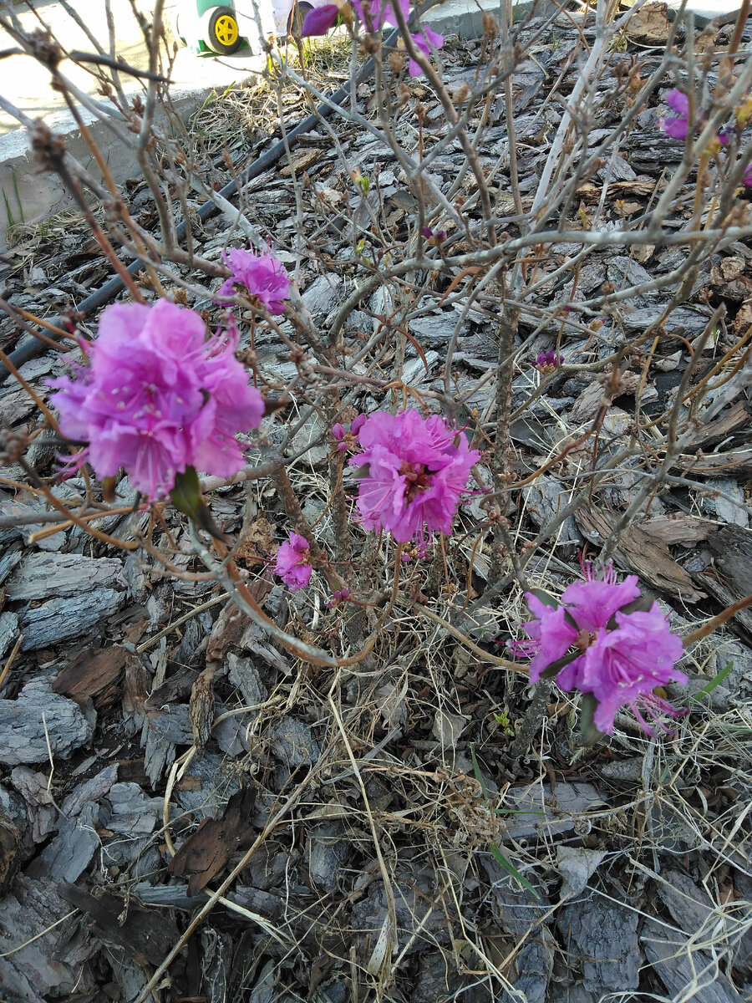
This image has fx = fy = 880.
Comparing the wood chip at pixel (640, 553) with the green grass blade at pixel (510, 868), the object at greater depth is the wood chip.
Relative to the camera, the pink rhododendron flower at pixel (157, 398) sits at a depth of 30.4 centimetres.
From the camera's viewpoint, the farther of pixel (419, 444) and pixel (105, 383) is pixel (419, 444).
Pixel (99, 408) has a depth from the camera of 29.7 centimetres.
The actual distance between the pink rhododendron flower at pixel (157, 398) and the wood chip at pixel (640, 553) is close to 37.3 centimetres.
